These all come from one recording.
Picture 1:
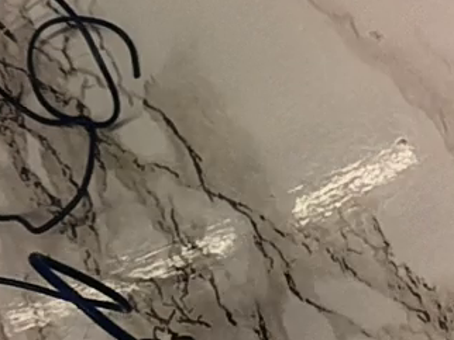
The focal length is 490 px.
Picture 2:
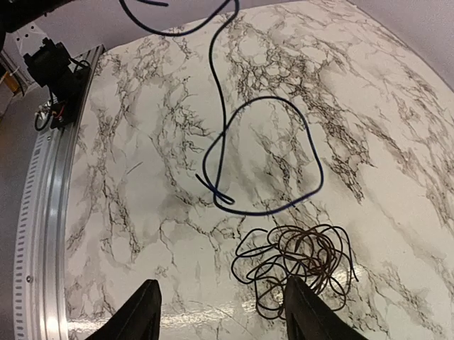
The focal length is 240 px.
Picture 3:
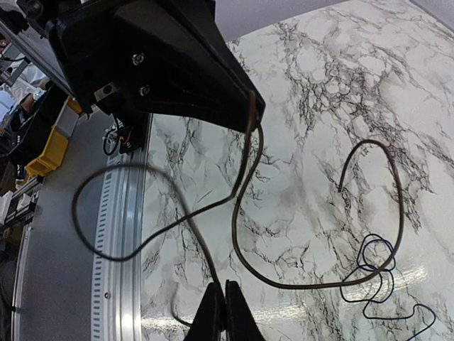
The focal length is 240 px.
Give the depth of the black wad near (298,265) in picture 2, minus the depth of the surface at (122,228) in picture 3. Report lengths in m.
-0.18 m

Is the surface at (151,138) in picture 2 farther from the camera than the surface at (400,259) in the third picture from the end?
yes

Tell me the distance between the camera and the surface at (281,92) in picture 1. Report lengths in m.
about 0.15 m

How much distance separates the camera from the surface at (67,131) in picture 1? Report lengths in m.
about 0.15 m

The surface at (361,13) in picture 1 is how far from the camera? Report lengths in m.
about 0.15 m

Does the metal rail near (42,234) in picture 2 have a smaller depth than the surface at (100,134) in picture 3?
yes

